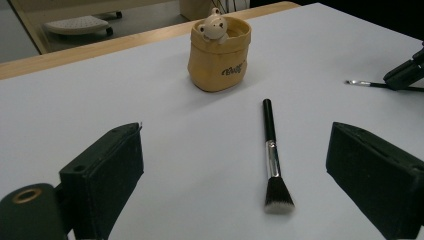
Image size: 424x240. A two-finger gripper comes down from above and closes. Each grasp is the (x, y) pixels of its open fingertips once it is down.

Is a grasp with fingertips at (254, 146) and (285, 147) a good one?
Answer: Yes

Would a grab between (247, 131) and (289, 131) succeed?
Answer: Yes

